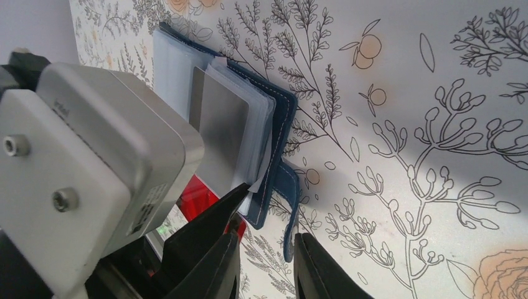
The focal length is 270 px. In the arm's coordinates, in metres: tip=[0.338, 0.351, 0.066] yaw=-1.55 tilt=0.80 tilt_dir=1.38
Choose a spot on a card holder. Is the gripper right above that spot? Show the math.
Card holder: pixel (281, 179)
Going straight down, the gripper lands at: (351, 197)
Error right in the picture: about -0.045 m
Error up in the picture: about -0.002 m
Picture right, in the arm's axes = (cos(yaw), sin(yaw)) = (cos(-1.55), sin(-1.55)) = (0.021, -1.000)
Picture up, in the arm's axes = (-sin(yaw), cos(yaw)) = (1.000, 0.021)
Move = error right * picture right + error up * picture up = -0.045 * (0.021, -1.000) + (-0.002) * (1.000, 0.021) = (-0.003, 0.045) m
Goal = tip + move = (0.338, 0.351) + (-0.003, 0.045) = (0.335, 0.396) m
Distance to move = sqrt((-0.003)^2 + 0.045^2) = 0.045 m
Lined up (within 0.02 m)? 0.045 >= 0.02, so no
